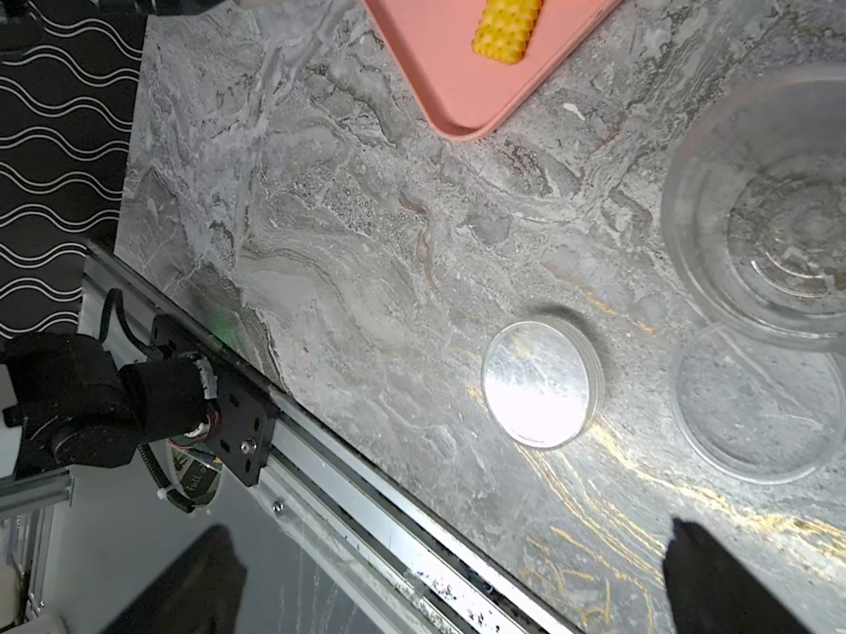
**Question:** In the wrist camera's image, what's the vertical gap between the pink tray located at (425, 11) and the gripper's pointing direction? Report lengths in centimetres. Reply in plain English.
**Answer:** Should be 7 centimetres up.

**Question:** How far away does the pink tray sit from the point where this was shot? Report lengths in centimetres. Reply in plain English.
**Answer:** It's roughly 33 centimetres from the lens.

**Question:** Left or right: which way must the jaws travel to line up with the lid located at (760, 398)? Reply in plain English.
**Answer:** Should be right.

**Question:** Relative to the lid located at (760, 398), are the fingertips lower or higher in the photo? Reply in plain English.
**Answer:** In the photo, the fingertips appear lower than the lid located at (760, 398).

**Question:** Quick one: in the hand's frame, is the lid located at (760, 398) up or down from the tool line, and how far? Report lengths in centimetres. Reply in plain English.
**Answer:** The up/down offset of the lid located at (760, 398) from the tool axis, in gripper coordinates, is 6 centimetres down.

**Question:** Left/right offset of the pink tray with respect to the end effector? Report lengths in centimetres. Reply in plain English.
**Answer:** That's 2 centimetres to the left.

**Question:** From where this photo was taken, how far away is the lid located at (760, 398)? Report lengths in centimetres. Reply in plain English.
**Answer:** The camera is 22 centimetres from the lid located at (760, 398).

